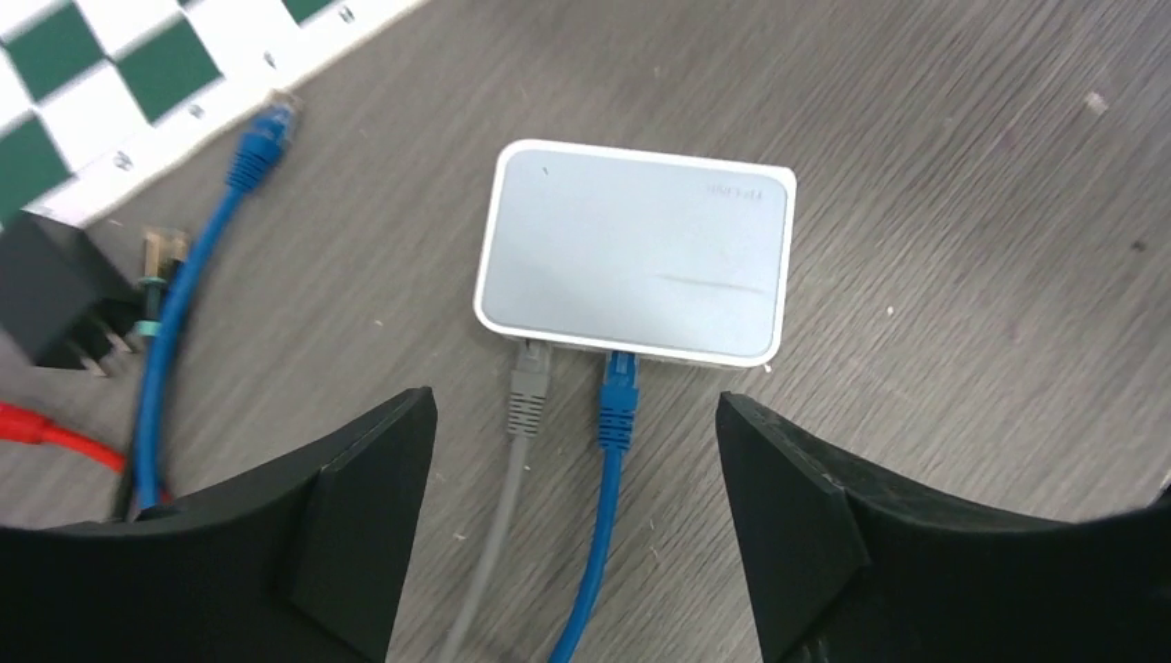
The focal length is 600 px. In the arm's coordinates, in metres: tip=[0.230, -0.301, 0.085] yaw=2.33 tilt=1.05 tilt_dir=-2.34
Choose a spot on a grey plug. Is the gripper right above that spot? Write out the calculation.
Grey plug: pixel (529, 394)
Going straight down, the gripper lands at: (591, 417)
Gap right in the picture ~ -0.020 m
Gap up in the picture ~ 0.008 m
Picture right, in the arm's axes = (cos(yaw), sin(yaw)) = (cos(2.33), sin(2.33)) = (-0.688, 0.725)
Picture up, in the arm's axes = (-sin(yaw), cos(yaw)) = (-0.725, -0.688)
Move = gap right * picture right + gap up * picture up = -0.020 * (-0.688, 0.725) + 0.008 * (-0.725, -0.688) = (0.008, -0.020) m
Goal = tip + move = (0.230, -0.301) + (0.008, -0.020) = (0.238, -0.321) m
Length of the move = sqrt(0.008**2 + (-0.020)**2) = 0.022 m
Lined up (within 0.02 m)? 0.022 >= 0.02, so no
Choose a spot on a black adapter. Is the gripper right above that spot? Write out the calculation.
Black adapter: pixel (55, 296)
Going straight down, the gripper lands at: (591, 417)
Gap right in the picture ~ -0.190 m
Gap up in the picture ~ 0.042 m
Picture right, in the arm's axes = (cos(yaw), sin(yaw)) = (cos(2.33), sin(2.33)) = (-0.688, 0.725)
Picture up, in the arm's axes = (-sin(yaw), cos(yaw)) = (-0.725, -0.688)
Move = gap right * picture right + gap up * picture up = -0.190 * (-0.688, 0.725) + 0.042 * (-0.725, -0.688) = (0.100, -0.167) m
Goal = tip + move = (0.230, -0.301) + (0.100, -0.167) = (0.330, -0.468) m
Length of the move = sqrt(0.100**2 + (-0.167)**2) = 0.195 m
Lined up (within 0.02 m)? 0.195 >= 0.02, so no
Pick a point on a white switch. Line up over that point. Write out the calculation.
White switch: pixel (637, 254)
Going straight down, the gripper lands at: (591, 417)
Gap right in the picture ~ 0.018 m
Gap up in the picture ~ 0.054 m
Picture right, in the arm's axes = (cos(yaw), sin(yaw)) = (cos(2.33), sin(2.33)) = (-0.688, 0.725)
Picture up, in the arm's axes = (-sin(yaw), cos(yaw)) = (-0.725, -0.688)
Move = gap right * picture right + gap up * picture up = 0.018 * (-0.688, 0.725) + 0.054 * (-0.725, -0.688) = (-0.052, -0.024) m
Goal = tip + move = (0.230, -0.301) + (-0.052, -0.024) = (0.178, -0.325) m
Length of the move = sqrt((-0.052)**2 + (-0.024)**2) = 0.057 m
Already lined up (within 0.02 m)? 0.057 >= 0.02, so no
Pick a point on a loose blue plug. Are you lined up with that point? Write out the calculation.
Loose blue plug: pixel (264, 138)
Going straight down, the gripper lands at: (591, 417)
Gap right in the picture ~ -0.123 m
Gap up in the picture ~ 0.106 m
Picture right, in the arm's axes = (cos(yaw), sin(yaw)) = (cos(2.33), sin(2.33)) = (-0.688, 0.725)
Picture up, in the arm's axes = (-sin(yaw), cos(yaw)) = (-0.725, -0.688)
Move = gap right * picture right + gap up * picture up = -0.123 * (-0.688, 0.725) + 0.106 * (-0.725, -0.688) = (0.008, -0.162) m
Goal = tip + move = (0.230, -0.301) + (0.008, -0.162) = (0.238, -0.463) m
Length of the move = sqrt(0.008**2 + (-0.162)**2) = 0.162 m
Lined up (within 0.02 m)? 0.162 >= 0.02, so no
